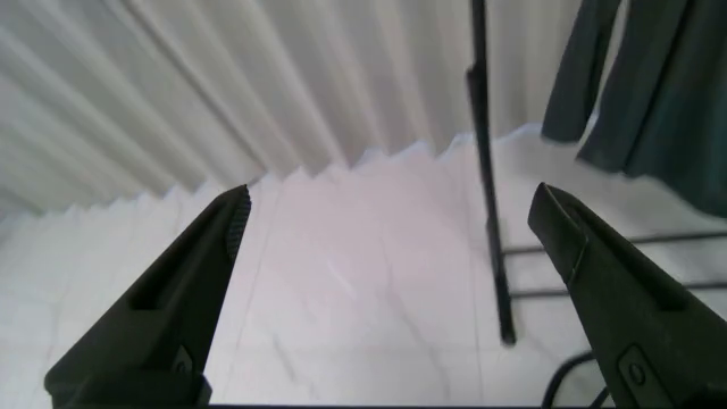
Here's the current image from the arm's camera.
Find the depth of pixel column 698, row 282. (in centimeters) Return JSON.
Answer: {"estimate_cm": 93.6}
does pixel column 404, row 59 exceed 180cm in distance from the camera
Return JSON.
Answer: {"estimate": false}
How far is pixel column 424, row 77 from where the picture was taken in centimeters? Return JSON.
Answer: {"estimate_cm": 119.6}
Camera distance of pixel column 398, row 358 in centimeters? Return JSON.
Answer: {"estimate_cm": 105.9}
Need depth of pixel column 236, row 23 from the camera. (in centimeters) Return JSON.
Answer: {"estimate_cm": 108.0}
